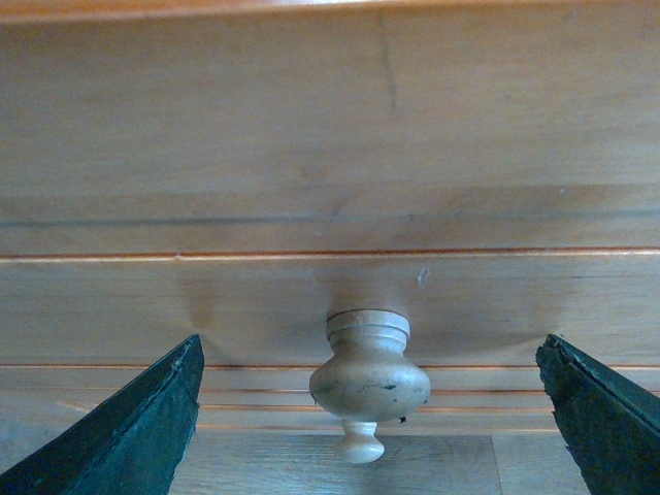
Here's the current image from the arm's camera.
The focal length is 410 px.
Looking at the surface at (453, 350) and the round wooden knob located at (369, 376), the one further back is the surface at (453, 350).
The surface at (32, 335) has a depth from the camera of 103 mm.
The surface at (547, 277) is at a depth of 72 mm.
